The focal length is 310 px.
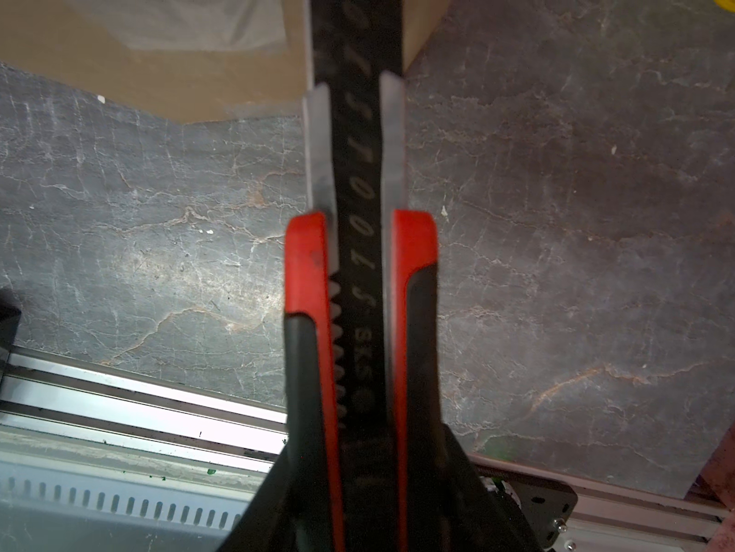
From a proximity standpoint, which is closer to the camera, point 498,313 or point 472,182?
point 472,182

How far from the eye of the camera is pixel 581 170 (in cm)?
23.8

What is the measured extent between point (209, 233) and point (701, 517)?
59.5 cm

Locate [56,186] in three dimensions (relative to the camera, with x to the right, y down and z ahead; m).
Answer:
(-0.201, -0.054, 0.198)

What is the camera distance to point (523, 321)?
0.878 ft

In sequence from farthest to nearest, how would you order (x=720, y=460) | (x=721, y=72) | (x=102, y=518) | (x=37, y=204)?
(x=720, y=460) > (x=102, y=518) > (x=721, y=72) > (x=37, y=204)

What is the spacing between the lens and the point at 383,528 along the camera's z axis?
0.209ft

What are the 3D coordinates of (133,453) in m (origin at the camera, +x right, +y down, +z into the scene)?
(-0.189, 0.134, 0.253)

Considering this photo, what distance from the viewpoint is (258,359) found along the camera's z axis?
247mm

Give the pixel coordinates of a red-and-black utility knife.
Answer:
(360, 249)

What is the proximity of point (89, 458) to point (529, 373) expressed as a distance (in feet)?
1.221

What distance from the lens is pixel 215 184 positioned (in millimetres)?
209

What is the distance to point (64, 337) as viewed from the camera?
0.224 meters

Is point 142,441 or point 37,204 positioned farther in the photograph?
point 142,441

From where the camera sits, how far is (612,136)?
0.769 feet

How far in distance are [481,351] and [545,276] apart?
7.9cm

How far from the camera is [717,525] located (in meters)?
0.370

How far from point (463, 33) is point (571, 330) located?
0.783 feet
